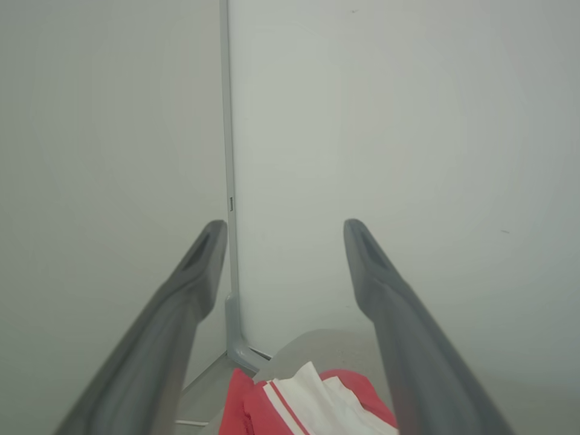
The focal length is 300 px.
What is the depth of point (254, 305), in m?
0.852
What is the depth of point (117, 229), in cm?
54.8
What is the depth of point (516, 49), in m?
0.448
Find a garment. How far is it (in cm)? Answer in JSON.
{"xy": [311, 403], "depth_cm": 28.4}
